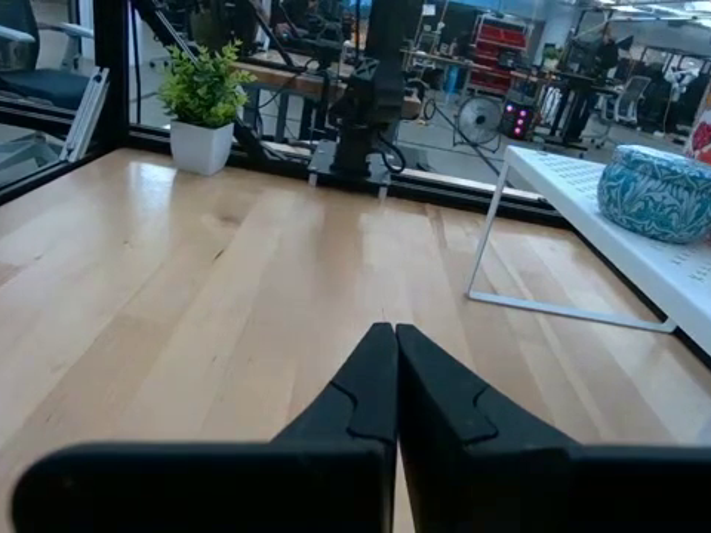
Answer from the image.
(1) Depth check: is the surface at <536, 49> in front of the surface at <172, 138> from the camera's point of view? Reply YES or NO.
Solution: NO
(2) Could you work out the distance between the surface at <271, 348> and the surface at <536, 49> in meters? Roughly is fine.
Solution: 3.90 meters
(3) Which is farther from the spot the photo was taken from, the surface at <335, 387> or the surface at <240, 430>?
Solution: The surface at <240, 430>
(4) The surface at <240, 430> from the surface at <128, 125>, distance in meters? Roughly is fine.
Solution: 0.59 meters
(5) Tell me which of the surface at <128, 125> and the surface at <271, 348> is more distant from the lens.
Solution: The surface at <128, 125>
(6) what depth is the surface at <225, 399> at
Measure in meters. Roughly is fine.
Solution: 0.30 meters
